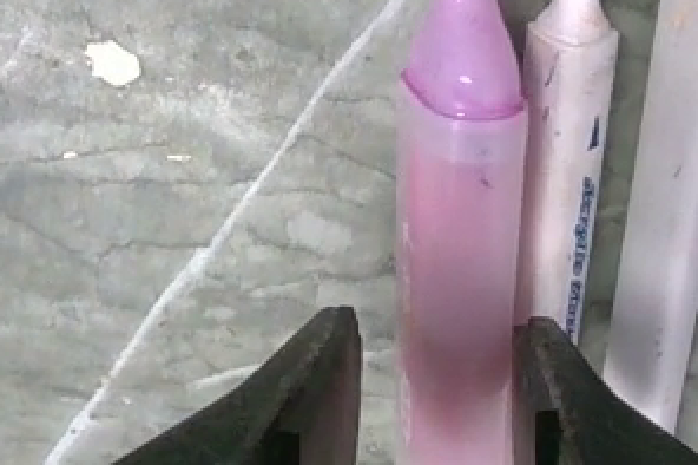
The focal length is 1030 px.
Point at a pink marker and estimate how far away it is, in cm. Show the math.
Location: (461, 107)
Edge pixels: (399, 232), (517, 236)
Size in pixels = sqrt((517 - 399)^2 + (236 - 232)^2) = 118 px
Physical size: about 1.5 cm
Distance from the camera = focal length * physical size / size in pixels = 1030 * 1.5 / 118 = 13.1 cm
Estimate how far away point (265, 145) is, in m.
0.156
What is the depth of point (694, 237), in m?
0.150
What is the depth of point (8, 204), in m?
0.163
